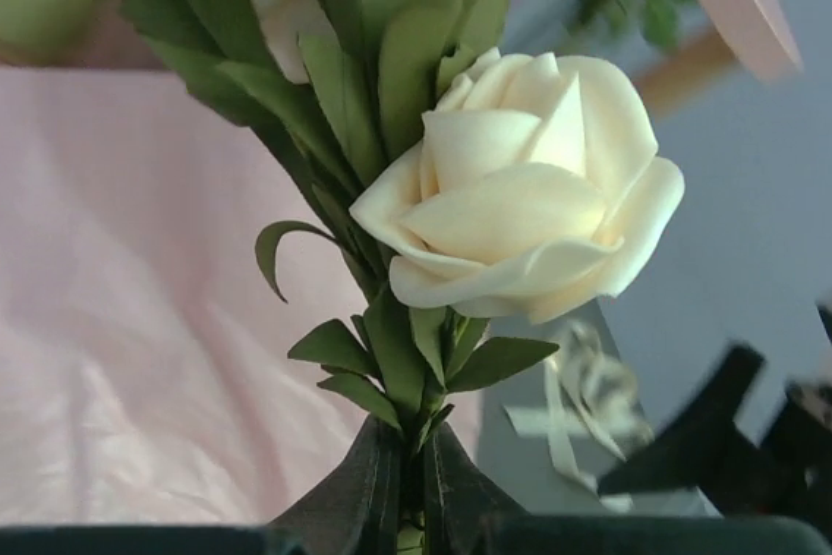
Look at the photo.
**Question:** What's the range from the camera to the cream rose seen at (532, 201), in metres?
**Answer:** 0.086 metres.

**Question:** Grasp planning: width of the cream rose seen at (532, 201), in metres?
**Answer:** 0.043 metres.

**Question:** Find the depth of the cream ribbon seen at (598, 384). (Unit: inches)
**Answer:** 30.1 inches.

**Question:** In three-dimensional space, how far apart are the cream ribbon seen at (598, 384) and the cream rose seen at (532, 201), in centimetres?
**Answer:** 71.6 centimetres.

